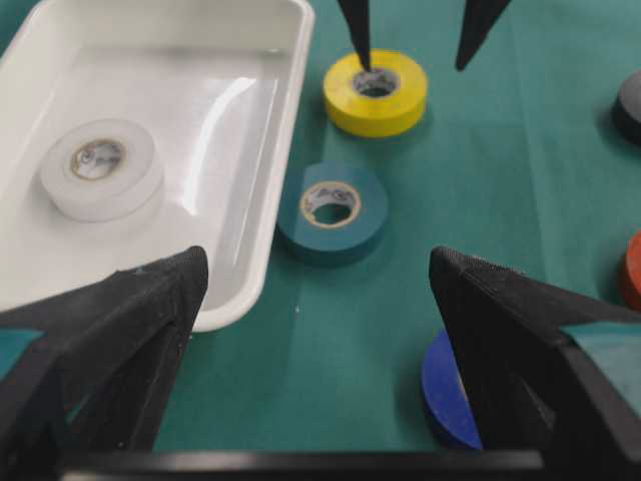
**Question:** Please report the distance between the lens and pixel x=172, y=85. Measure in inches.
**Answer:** 20 in

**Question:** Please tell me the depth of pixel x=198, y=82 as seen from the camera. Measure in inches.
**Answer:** 20 in

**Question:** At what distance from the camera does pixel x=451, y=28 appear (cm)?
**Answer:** 52 cm

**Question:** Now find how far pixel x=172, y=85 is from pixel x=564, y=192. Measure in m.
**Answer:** 0.30 m

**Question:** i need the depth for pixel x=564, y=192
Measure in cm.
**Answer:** 41 cm

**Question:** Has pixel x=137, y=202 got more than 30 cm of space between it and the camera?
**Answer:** yes

